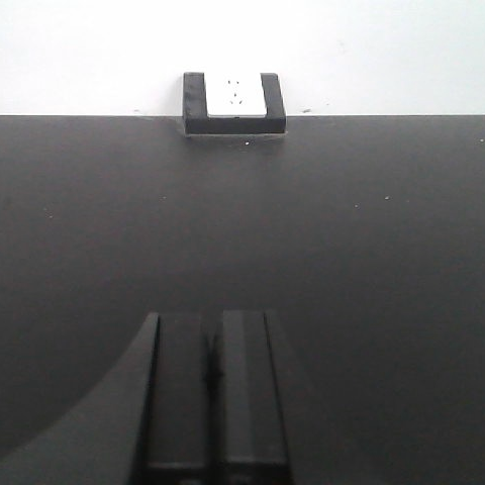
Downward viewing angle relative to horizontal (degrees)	31
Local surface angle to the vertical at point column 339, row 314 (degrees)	90
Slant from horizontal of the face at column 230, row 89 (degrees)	31
